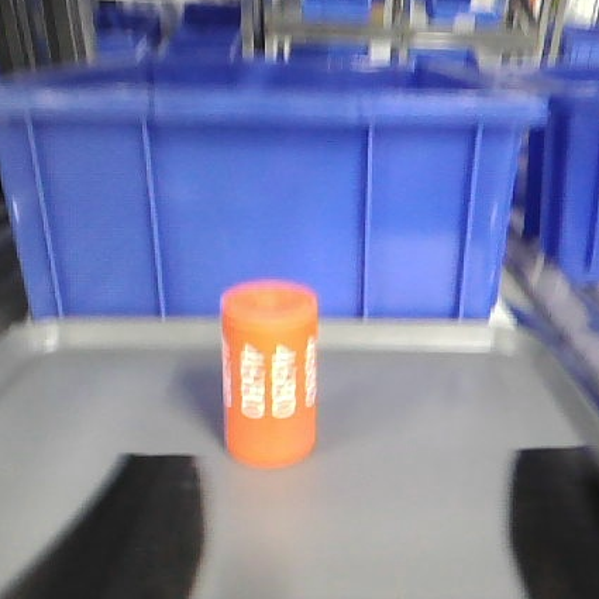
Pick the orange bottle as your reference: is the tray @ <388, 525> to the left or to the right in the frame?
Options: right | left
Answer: right
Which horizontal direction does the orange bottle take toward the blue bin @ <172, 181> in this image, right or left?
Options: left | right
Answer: left
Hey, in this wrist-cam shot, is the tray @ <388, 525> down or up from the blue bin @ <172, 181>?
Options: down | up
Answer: down
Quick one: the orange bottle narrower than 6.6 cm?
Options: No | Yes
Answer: Yes
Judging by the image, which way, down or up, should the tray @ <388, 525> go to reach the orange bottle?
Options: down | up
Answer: up
